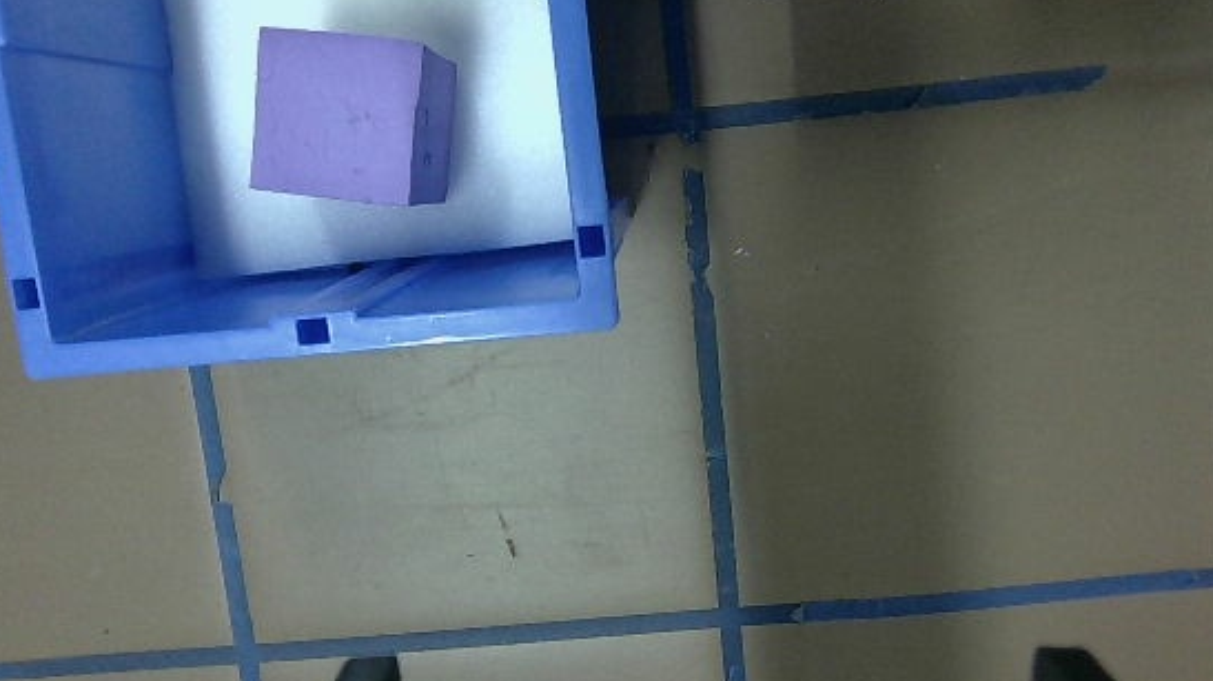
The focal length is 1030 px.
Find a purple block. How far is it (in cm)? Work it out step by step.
Position in the image: (353, 112)
Edges: (256, 109), (450, 126)
Size in the image = √((450 - 256)² + (126 - 109)²) = 195 px
True size ≈ 7.4 cm
Depth = focal length × true size / size in the image = 1030 × 7.4 / 195 = 39.1 cm
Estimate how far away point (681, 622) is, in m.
0.499
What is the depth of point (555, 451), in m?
0.487
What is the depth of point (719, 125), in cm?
45.7
